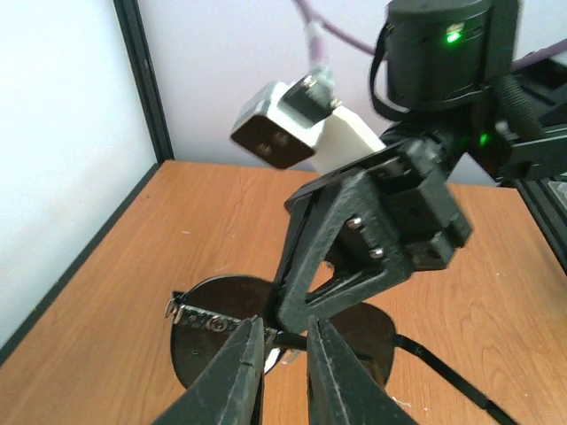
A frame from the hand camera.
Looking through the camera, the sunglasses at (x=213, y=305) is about 15.4 cm away.
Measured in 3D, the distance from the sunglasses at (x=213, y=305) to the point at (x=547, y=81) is 25.4 cm.
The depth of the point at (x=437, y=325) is 43.3 cm.
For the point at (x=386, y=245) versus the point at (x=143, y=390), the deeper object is the point at (x=143, y=390).
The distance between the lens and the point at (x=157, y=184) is 68.4 cm.
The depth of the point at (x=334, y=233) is 17.6 cm.
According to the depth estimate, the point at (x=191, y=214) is 60.8 cm from the camera.
